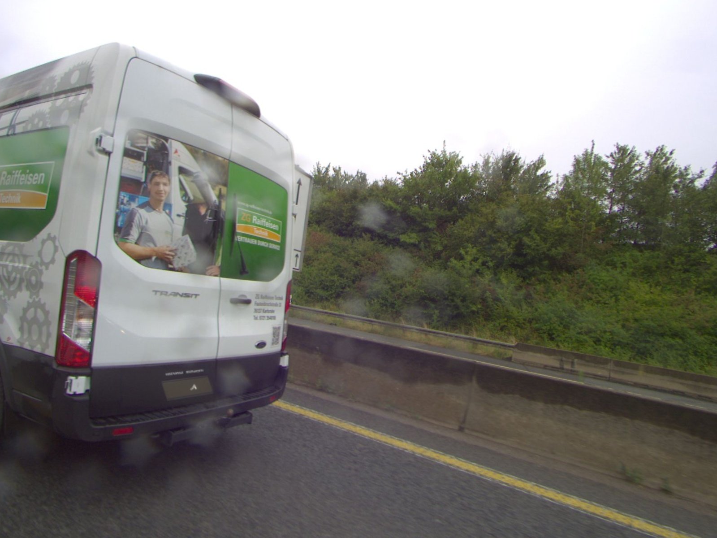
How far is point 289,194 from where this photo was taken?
3691 mm

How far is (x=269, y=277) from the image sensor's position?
11.3ft

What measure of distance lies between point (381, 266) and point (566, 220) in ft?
42.0

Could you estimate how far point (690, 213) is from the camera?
2938 cm

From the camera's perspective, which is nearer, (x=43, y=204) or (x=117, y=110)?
(x=117, y=110)

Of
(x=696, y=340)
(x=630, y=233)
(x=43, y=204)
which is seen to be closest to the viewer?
(x=43, y=204)

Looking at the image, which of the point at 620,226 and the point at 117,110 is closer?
the point at 117,110

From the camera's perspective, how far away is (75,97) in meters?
2.64

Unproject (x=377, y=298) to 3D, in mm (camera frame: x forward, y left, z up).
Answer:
(30410, -1269, -1978)

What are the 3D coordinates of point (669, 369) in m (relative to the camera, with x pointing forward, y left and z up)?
(18.58, -12.72, -3.97)

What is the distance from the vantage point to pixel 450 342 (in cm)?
2354

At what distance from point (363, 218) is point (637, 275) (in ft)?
62.6

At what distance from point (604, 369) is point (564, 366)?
1543mm

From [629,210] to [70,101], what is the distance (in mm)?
33267

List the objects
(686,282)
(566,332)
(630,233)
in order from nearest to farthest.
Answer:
(566,332) < (686,282) < (630,233)

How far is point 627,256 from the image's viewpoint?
29.2 metres

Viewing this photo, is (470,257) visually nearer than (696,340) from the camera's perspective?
No

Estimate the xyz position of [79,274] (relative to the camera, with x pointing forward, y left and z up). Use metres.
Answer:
(2.37, 1.54, -0.03)

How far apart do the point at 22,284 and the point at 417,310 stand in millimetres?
26886

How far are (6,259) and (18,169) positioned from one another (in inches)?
22.6

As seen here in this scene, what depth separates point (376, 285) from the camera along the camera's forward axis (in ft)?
99.1

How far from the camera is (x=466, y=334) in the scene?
88.8ft

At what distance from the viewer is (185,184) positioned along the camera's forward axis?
2.74m
